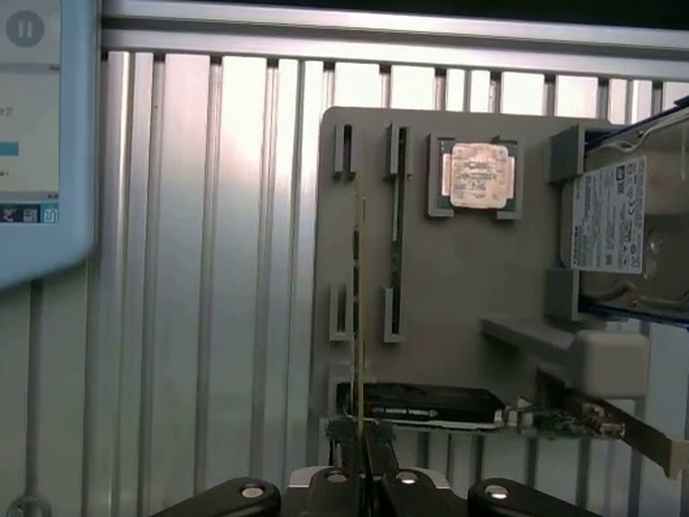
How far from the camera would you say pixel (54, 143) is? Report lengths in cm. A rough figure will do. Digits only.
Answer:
32
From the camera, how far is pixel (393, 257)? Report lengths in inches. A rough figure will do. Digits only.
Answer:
14
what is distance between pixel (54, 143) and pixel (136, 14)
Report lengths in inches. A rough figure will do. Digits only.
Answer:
4
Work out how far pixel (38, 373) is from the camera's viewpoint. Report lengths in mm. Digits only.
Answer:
350
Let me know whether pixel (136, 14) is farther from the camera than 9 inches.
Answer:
yep
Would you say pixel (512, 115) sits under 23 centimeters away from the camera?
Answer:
nope
